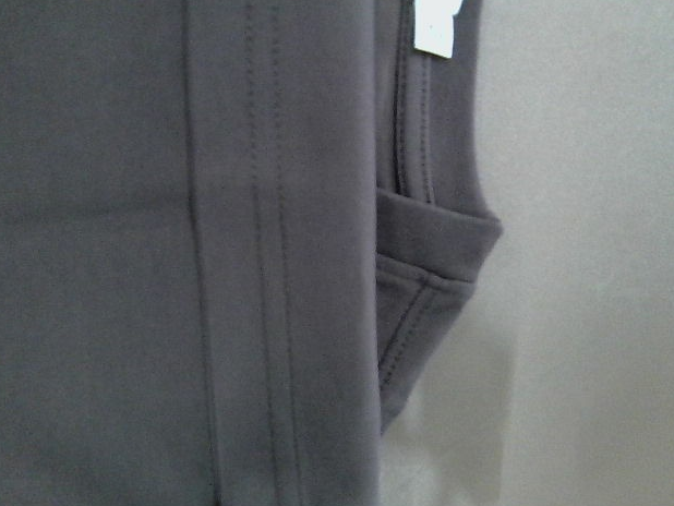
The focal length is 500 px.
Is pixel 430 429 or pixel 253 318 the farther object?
pixel 253 318

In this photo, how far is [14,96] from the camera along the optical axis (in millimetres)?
194

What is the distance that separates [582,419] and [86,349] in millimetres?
194

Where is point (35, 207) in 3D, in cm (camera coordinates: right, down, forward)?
(-12.1, -1.8, 20.3)

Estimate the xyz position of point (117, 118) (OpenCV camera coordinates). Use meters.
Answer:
(-0.087, -0.053, 0.198)

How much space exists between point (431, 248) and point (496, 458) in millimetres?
78

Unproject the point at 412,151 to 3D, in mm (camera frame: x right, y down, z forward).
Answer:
(26, -35, 172)

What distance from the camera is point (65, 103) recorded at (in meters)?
0.197

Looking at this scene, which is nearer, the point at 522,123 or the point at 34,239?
the point at 522,123

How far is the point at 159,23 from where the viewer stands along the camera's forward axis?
193 millimetres

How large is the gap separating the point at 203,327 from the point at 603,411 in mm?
155

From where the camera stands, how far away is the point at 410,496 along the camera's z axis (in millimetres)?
176

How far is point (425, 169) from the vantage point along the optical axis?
169 mm

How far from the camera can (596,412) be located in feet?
0.595

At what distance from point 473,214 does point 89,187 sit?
149 mm

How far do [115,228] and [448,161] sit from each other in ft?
0.440

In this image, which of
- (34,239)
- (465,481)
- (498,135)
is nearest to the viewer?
(498,135)

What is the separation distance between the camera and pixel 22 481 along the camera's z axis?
0.210 m

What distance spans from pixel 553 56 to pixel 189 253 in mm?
150

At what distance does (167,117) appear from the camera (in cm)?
19.6

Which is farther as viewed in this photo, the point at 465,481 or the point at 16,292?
the point at 16,292

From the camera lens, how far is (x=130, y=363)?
0.208m

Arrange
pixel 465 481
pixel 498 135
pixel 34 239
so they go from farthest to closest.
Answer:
pixel 34 239 → pixel 465 481 → pixel 498 135
